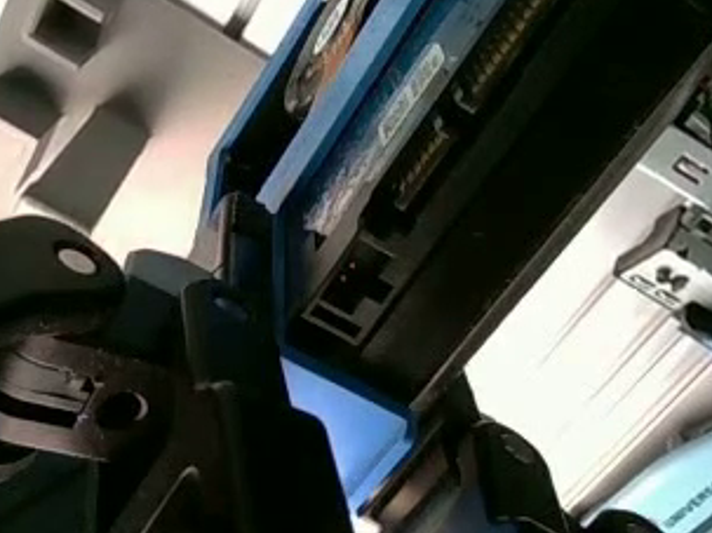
Query: depth from camera for the point at (511, 38)
Result: About 12.6 centimetres
Query: Which of the two, the disk near (452, 59) or the point at (663, 285), is further from the camera?
Result: The point at (663, 285)
Query: Camera-to-point at (334, 41) range?
Result: About 18.9 centimetres
Query: How far into the scene is the point at (118, 390), counting from the camera?
Result: About 10.8 centimetres
Query: Say which is nearer to the lens: the point at (659, 430) or the point at (482, 505).
Result: The point at (482, 505)
